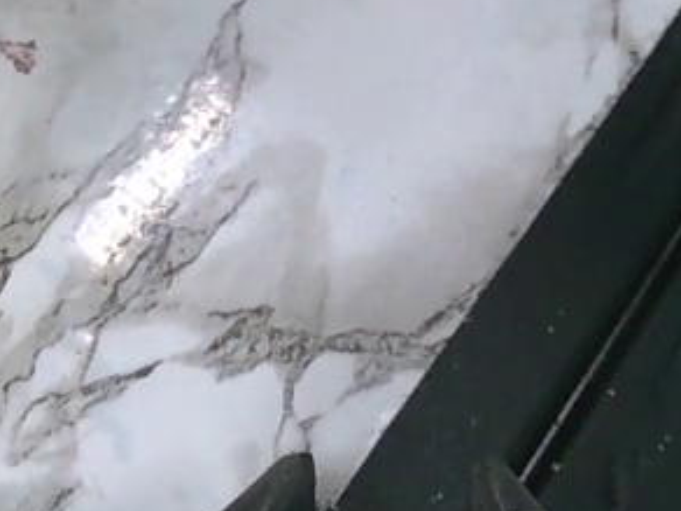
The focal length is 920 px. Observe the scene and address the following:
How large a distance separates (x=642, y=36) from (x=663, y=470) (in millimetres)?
108

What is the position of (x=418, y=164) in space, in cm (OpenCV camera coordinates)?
(1.8, -2.0, 21.2)

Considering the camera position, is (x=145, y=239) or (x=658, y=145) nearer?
(x=145, y=239)

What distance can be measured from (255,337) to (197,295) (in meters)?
0.015

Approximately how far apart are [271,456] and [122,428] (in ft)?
0.102

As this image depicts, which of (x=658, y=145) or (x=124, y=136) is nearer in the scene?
(x=124, y=136)

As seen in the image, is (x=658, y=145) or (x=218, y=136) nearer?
(x=218, y=136)

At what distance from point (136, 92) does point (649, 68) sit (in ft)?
0.406

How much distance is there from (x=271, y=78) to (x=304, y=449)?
3.22 inches

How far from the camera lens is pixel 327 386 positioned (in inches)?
7.80

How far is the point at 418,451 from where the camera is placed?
19.9 cm

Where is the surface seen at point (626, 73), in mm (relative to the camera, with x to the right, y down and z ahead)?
(71, -45, 227)

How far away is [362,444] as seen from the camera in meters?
0.197

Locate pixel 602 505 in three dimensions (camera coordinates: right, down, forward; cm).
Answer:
(6.1, 5.8, 20.5)

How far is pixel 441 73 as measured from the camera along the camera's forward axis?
0.715 ft

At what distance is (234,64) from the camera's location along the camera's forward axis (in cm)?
20.9

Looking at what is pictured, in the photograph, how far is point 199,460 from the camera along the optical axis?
19.0cm

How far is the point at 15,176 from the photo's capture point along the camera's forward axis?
0.196 m

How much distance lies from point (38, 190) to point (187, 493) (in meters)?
0.069

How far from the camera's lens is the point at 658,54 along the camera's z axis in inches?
9.10

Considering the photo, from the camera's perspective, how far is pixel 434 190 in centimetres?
21.2
